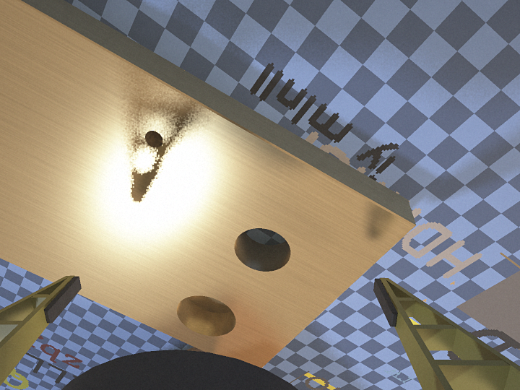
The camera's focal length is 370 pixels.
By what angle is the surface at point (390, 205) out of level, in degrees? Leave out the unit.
90
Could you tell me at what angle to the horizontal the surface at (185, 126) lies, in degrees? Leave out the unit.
0
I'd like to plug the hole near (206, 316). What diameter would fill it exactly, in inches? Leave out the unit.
1.1
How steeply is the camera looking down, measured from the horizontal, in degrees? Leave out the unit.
55
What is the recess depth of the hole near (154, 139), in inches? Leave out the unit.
0.2
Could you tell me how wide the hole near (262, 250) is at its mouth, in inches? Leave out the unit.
0.9
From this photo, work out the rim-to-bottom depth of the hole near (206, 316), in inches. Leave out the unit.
0.5
